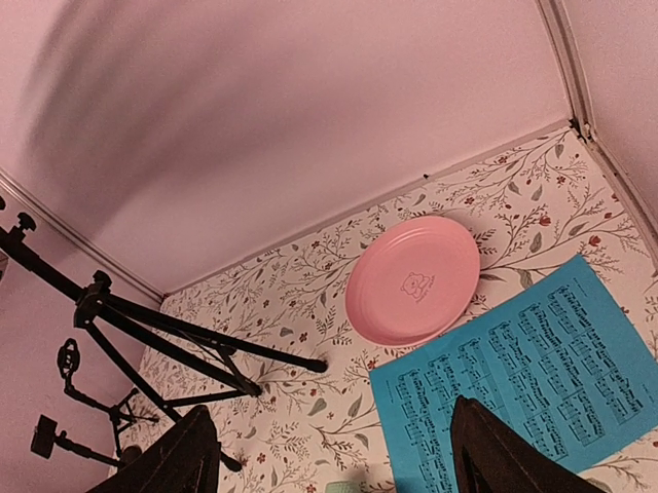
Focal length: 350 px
Query: Between the blue page and the image centre, which has the larger pixel x-coordinate, the object or the centre?
1. the object
2. the centre
Result: 1
Query: If I flick the floral cloth at column 538, row 204 sideways toward whichever left-or-right border of the image is closest, does it go right or left?
1. right
2. left
Result: 1
Query: If you faced the camera, which of your ears, right or left, would be nearer to the blue page?
1. right
2. left
Result: 2
Query: Suppose a camera move to centre the floral cloth at column 538, row 204 is too large. Which side of centre will the floral cloth at column 538, row 204 end up on, right or left?
1. right
2. left
Result: 2
